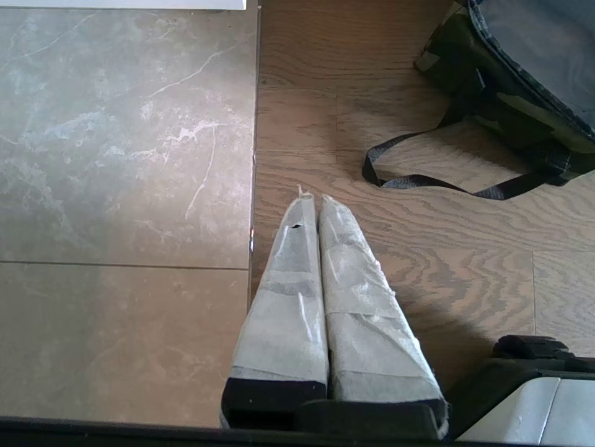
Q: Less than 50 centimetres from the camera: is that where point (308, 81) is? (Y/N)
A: N.
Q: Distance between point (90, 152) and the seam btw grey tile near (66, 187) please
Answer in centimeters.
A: 6.8 centimetres.
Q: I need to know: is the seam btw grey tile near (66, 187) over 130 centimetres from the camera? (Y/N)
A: N.
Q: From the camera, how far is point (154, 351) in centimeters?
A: 59.6 centimetres.
